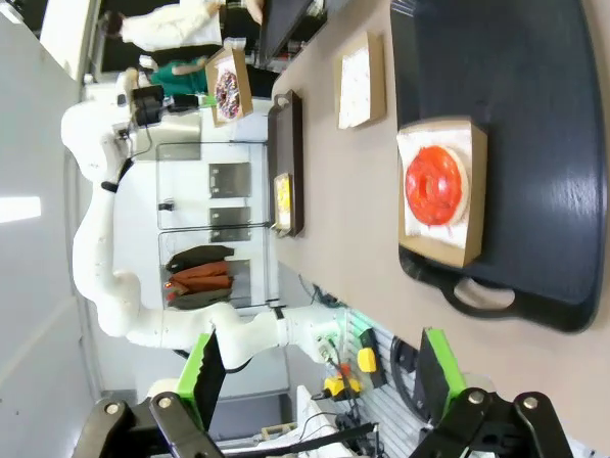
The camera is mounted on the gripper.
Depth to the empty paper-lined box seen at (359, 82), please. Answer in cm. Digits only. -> 59.3
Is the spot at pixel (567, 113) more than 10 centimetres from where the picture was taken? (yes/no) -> Yes.
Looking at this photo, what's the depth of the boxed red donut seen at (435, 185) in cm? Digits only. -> 38.5
